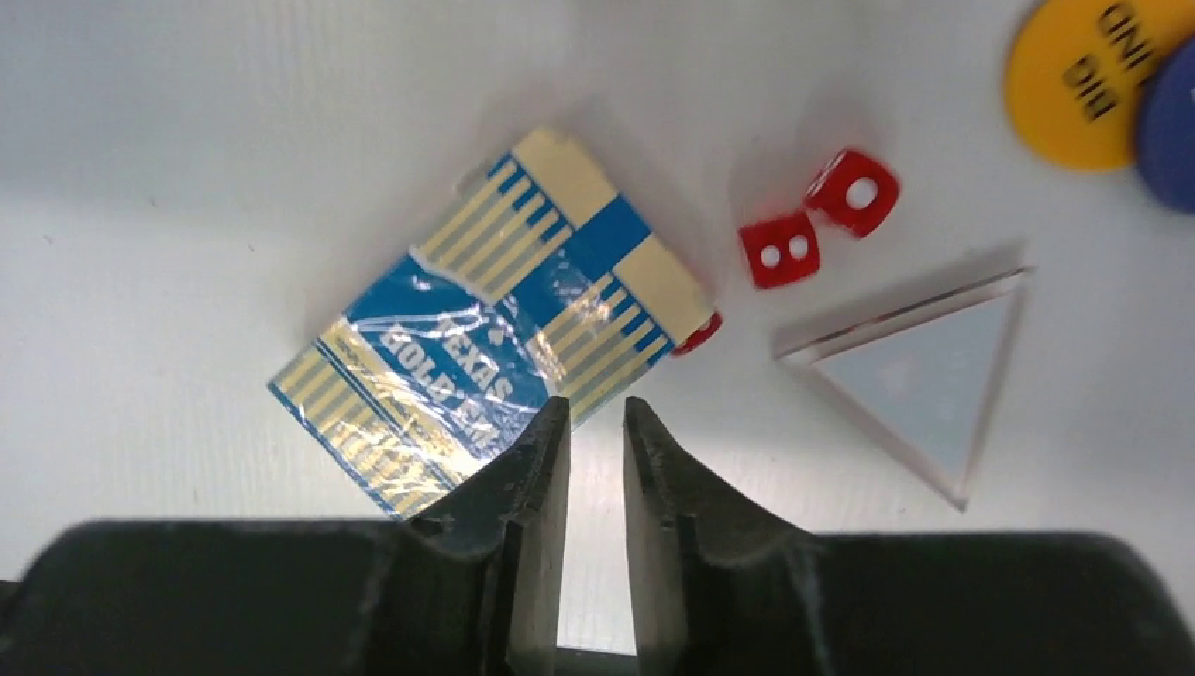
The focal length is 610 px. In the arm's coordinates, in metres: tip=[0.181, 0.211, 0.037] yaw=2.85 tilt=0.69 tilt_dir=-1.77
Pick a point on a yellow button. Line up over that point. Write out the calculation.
Yellow button: pixel (1092, 45)
Where the gripper would land: (599, 395)
Gap right in the picture ~ 0.122 m
Gap up in the picture ~ 0.089 m
Picture right, in the arm's axes = (cos(yaw), sin(yaw)) = (cos(2.85), sin(2.85)) = (-0.958, 0.287)
Picture up, in the arm's axes = (-sin(yaw), cos(yaw)) = (-0.287, -0.958)
Move = gap right * picture right + gap up * picture up = 0.122 * (-0.958, 0.287) + 0.089 * (-0.287, -0.958) = (-0.142, -0.050) m
Target = tip + move = (0.181, 0.211) + (-0.142, -0.050) = (0.039, 0.161) m
Distance to move = sqrt((-0.142)**2 + (-0.050)**2) = 0.151 m
Lined up before the move (within 0.02 m)? 0.151 >= 0.02, so no
